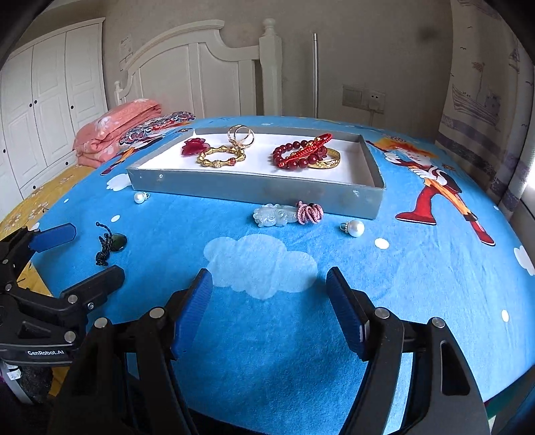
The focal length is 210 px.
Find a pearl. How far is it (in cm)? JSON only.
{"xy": [353, 227], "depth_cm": 15.0}
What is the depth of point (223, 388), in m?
0.07
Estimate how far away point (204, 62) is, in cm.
77.3
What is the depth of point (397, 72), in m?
0.51
